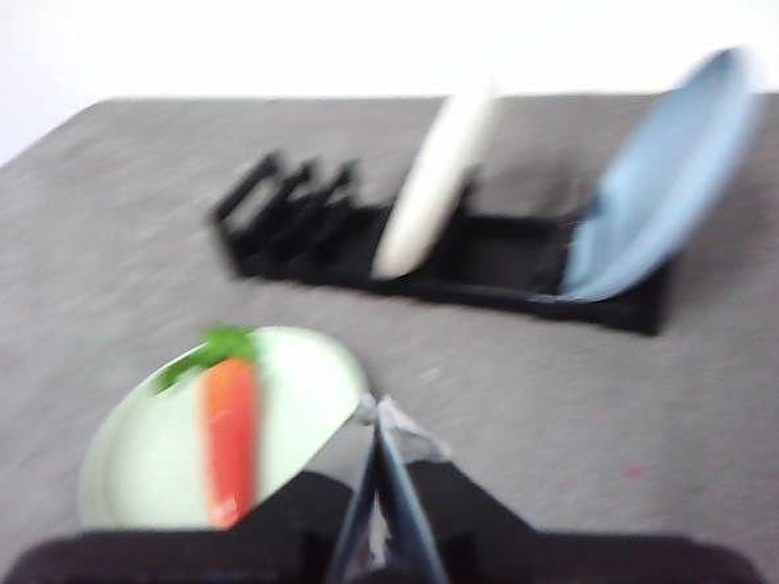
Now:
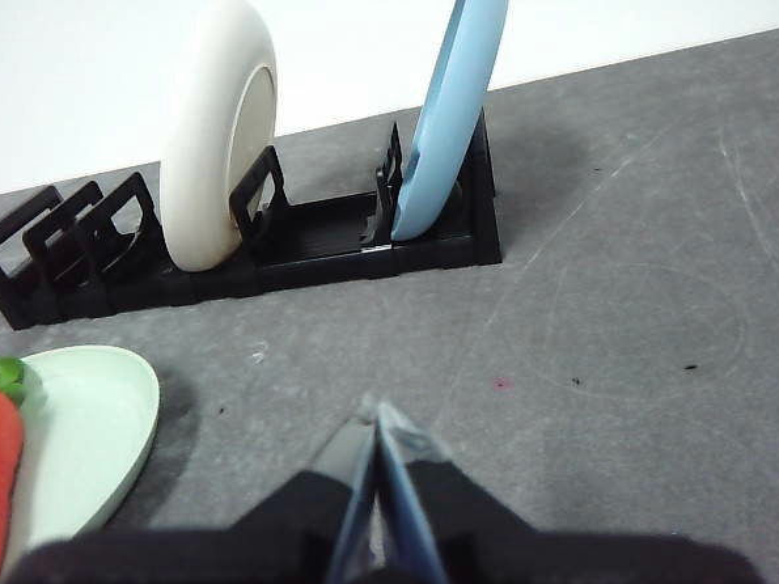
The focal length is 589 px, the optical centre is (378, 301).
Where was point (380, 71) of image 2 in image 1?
[579, 52]
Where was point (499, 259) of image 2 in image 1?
[653, 334]
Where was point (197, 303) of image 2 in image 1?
[387, 295]
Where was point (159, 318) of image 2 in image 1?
[355, 304]
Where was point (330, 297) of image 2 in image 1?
[497, 329]
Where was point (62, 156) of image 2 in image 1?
[260, 76]
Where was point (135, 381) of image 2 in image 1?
[341, 376]
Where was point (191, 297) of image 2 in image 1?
[383, 289]
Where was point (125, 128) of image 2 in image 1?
[320, 62]
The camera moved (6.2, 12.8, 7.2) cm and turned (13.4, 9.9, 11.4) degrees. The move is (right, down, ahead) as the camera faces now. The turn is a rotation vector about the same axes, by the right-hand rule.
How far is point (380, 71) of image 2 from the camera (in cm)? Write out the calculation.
Same point in image 1: (579, 52)
Lens distortion: small
Corrected for the turn = (579, 52) rotated by (-13.4, -9.9, -11.4) degrees = (427, 186)
Disparity in y = 186 − 71 = 115 px
Pixels from centre = 186 − 301 = -115 px
Depth = (focal length × move down − pixels from centre × move ahead) ÷ disparity = (589 × 12.8 − (-115) × 7.2) ÷ 115 = (7539.2 − (-828)) ÷ 115 = 8367.2 ÷ 115 = 72.8 cm
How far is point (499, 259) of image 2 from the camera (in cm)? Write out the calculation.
Same point in image 1: (653, 334)
Lens distortion: small
Corrected for the turn = (653, 334) rotated by (-13.4, -9.9, -11.4) degrees = (558, 425)
Disparity in y = 425 − 259 = 166 px
Pixels from centre = 425 − 301 = 124 px
Depth = (focal length × move down − pixels from centre × move ahead) ÷ disparity = (589 × 12.8 − 124 × 7.2) ÷ 166 = (7539.2 − 892.8) ÷ 166 = 6646.4 ÷ 166 = 40.0 cm
